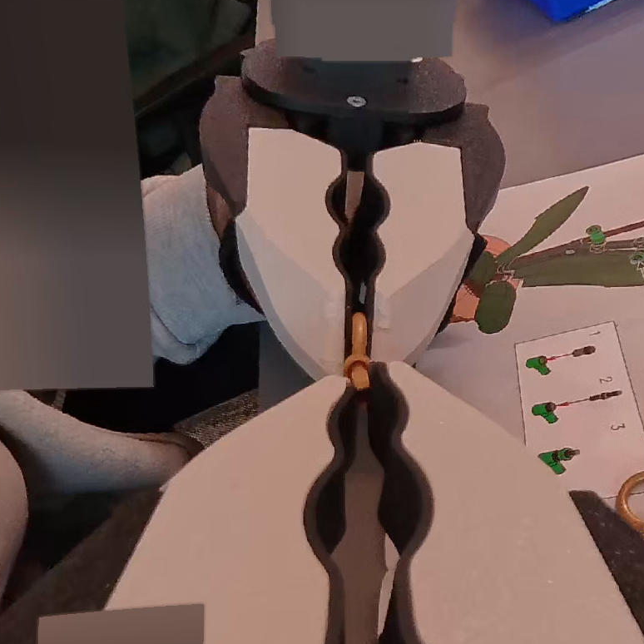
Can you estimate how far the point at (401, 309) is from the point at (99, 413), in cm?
29.4 centimeters

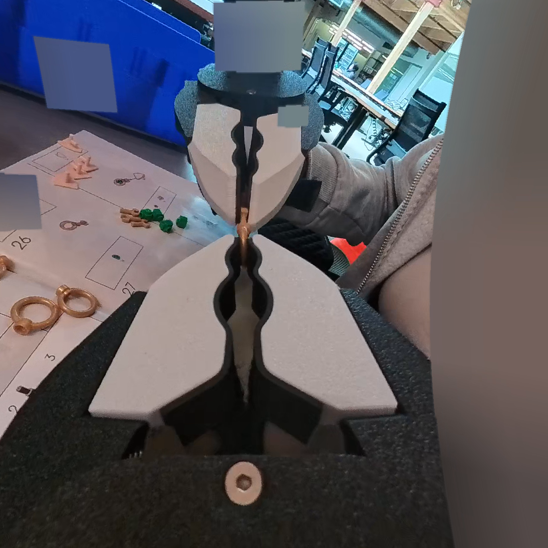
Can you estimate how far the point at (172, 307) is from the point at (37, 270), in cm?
12.7 centimeters

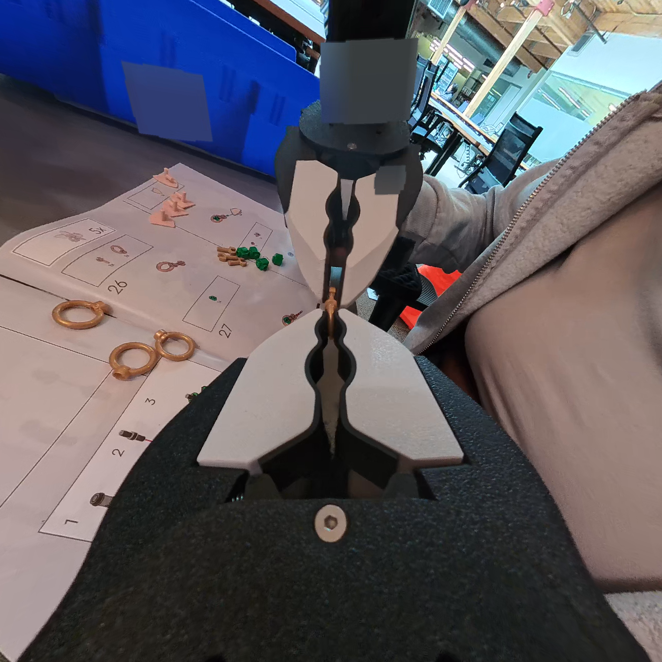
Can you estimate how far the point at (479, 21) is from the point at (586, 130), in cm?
265.1 centimeters

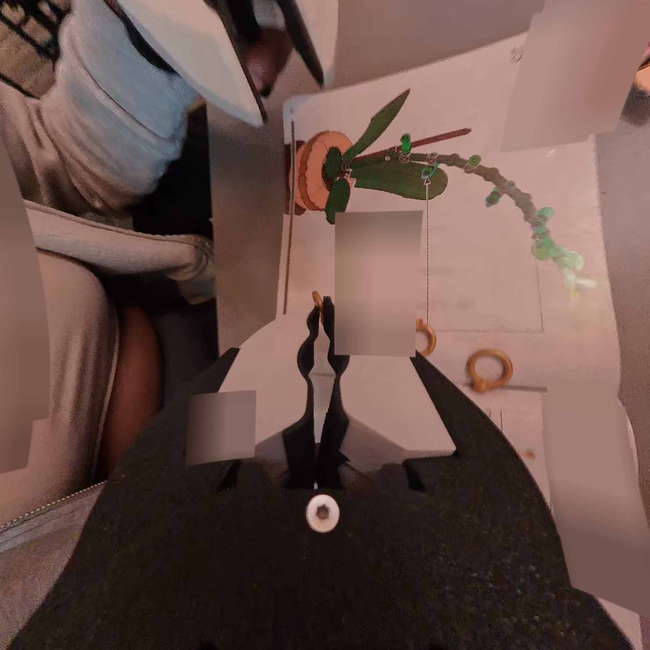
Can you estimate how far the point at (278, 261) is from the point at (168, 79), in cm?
15.1 centimeters

